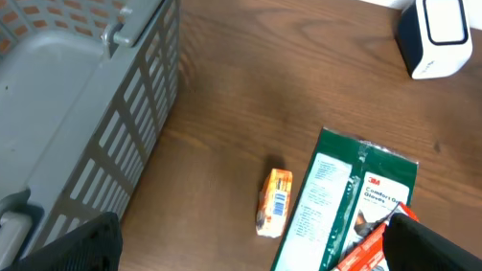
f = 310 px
> tool tip to the orange snack packet at <274, 197>, distance please
Use cm.
27.5 centimeters
